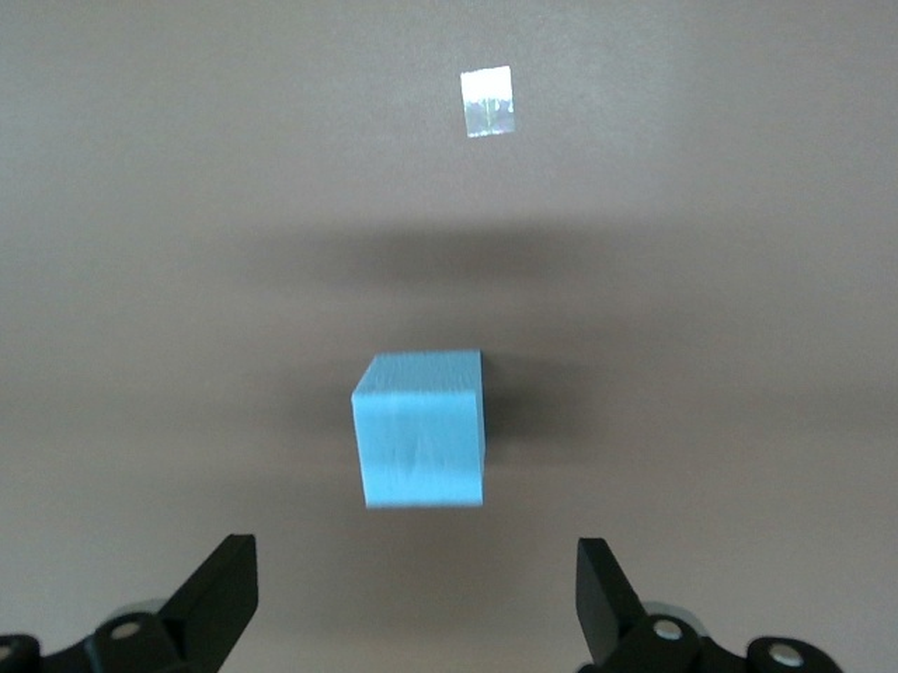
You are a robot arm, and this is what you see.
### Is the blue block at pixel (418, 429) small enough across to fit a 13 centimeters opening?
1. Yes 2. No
1

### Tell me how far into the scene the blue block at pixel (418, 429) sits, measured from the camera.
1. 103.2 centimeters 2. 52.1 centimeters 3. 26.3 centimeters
3

